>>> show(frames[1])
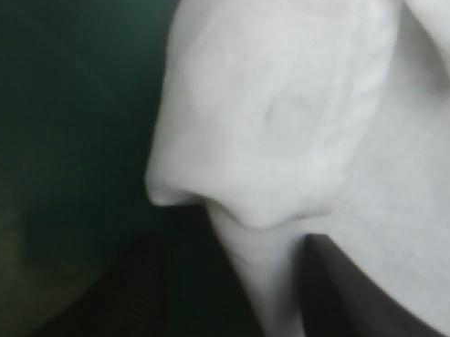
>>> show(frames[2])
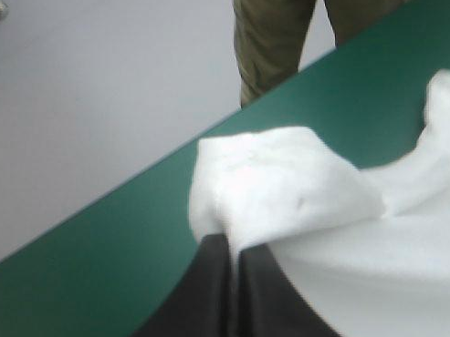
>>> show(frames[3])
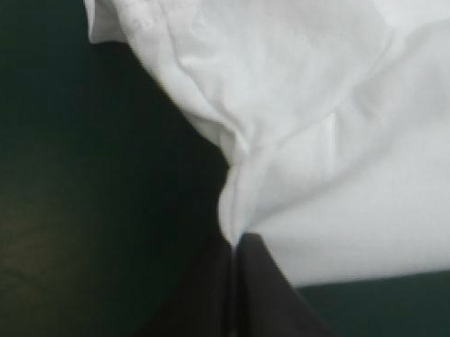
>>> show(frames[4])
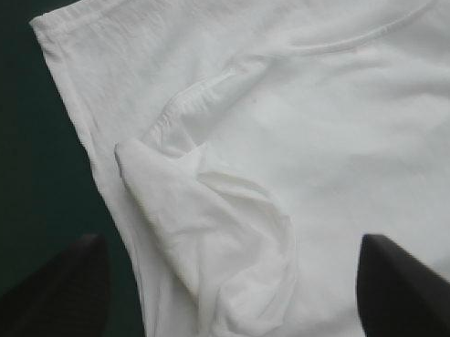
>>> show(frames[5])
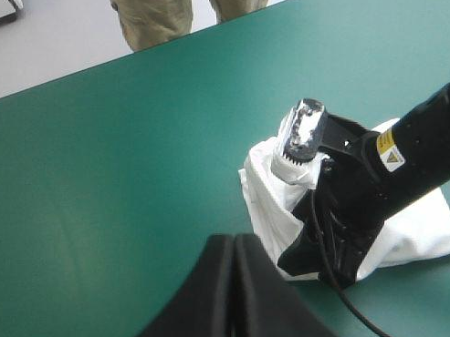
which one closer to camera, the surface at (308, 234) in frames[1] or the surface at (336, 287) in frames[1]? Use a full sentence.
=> Between the surface at (308, 234) in frames[1] and the surface at (336, 287) in frames[1], the one closer to the camera is the surface at (336, 287) in frames[1].
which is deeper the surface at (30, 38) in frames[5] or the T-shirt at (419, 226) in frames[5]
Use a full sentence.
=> Measured from the camera, the farther of the surface at (30, 38) in frames[5] and the T-shirt at (419, 226) in frames[5] is the surface at (30, 38) in frames[5].
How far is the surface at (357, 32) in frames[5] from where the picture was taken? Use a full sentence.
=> The surface at (357, 32) in frames[5] sits 64.8 centimetres from the camera.
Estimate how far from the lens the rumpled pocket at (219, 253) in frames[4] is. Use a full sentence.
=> The range from the camera to the rumpled pocket at (219, 253) in frames[4] is 27.2 centimetres.
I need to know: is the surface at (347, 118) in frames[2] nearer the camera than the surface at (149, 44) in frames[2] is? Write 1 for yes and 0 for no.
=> 1
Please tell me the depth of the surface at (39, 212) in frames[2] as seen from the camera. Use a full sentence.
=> The surface at (39, 212) in frames[2] has a depth from the camera of 172.4 centimetres.
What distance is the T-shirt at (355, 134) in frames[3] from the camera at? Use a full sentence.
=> The camera sees the T-shirt at (355, 134) in frames[3] at a depth of 17.0 centimetres.
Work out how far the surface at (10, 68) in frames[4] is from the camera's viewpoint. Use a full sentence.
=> The picture puts the surface at (10, 68) in frames[4] at a depth of 34.4 centimetres.
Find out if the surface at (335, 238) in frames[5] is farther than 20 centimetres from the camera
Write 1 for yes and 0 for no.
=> 1
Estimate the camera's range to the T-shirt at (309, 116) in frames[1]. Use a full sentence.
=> Relative to the camera, the T-shirt at (309, 116) in frames[1] sits at a depth of 10.6 centimetres.
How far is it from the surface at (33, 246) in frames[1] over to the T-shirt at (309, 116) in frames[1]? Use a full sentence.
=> A straight line from the surface at (33, 246) in frames[1] to the T-shirt at (309, 116) in frames[1] would be 7.8 centimetres long.
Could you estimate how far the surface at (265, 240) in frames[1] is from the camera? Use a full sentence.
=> The surface at (265, 240) in frames[1] appears at a camera distance of 11.5 centimetres.
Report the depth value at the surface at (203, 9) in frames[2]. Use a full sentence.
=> From where the picture was taken, the surface at (203, 9) in frames[2] is about 208.8 centimetres away.
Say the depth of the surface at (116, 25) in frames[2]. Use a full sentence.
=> The estimated depth of the surface at (116, 25) in frames[2] from the camera is 216.3 centimetres.
